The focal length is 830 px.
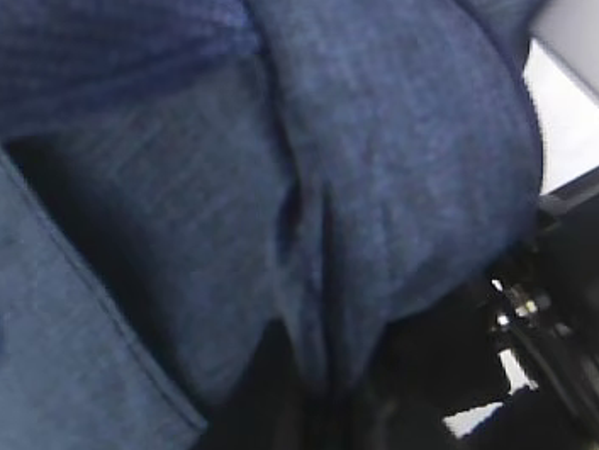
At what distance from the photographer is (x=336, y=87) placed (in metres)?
0.10

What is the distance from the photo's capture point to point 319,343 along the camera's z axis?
106 millimetres

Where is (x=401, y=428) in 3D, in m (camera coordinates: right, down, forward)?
(0.011, 0.021, 0.089)

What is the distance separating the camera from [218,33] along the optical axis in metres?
0.10

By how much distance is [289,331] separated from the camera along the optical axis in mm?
110

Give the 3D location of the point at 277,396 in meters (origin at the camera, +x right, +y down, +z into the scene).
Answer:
(-0.002, 0.019, 0.095)

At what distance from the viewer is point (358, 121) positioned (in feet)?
0.32

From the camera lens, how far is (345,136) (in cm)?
9.8

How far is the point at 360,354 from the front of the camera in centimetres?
10.6

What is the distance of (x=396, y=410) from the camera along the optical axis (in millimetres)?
93

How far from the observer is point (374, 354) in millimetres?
106
